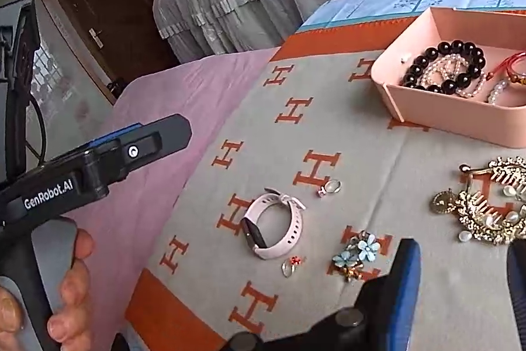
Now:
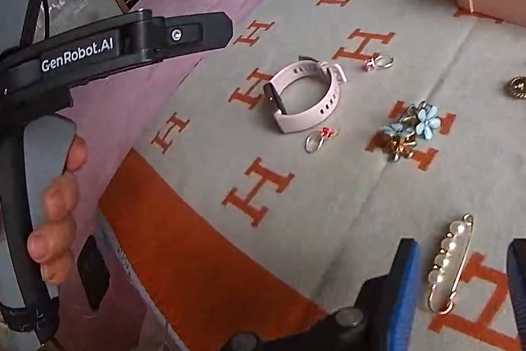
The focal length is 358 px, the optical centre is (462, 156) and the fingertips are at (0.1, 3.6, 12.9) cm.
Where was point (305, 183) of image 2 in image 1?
[287, 303]
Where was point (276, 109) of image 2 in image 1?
[253, 243]
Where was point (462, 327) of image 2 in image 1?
out of view
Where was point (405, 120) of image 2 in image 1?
[351, 249]
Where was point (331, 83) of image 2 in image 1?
[292, 216]
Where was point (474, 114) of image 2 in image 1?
[406, 234]
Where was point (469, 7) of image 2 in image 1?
[399, 118]
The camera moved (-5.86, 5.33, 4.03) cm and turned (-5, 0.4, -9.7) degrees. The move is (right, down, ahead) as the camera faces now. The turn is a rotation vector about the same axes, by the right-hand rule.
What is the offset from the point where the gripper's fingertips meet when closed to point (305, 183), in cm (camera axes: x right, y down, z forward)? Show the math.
Same point in image 1: (287, 303)
Lens distortion: too large to triangulate
Depth by eye ≈ 21.0 cm
Right of the camera ≈ -9.9 cm
Down from the camera ≈ 1.7 cm
Offset = (right, down, depth) - fingertips = (-9.9, 1.7, 21.0) - (0.1, 3.6, 12.9) = (-10.0, -1.9, 8.1) cm
Would the fingertips close on that exact spot? no
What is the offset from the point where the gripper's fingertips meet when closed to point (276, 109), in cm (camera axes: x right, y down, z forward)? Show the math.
Same point in image 1: (253, 243)
Lens distortion: too large to triangulate
Depth by eye ≈ 22.4 cm
Right of the camera ≈ -13.0 cm
Down from the camera ≈ -3.3 cm
Offset = (right, down, depth) - fingertips = (-13.0, -3.3, 22.4) - (0.1, 3.6, 12.9) = (-13.1, -6.9, 9.5) cm
Would the fingertips close on that exact spot? no
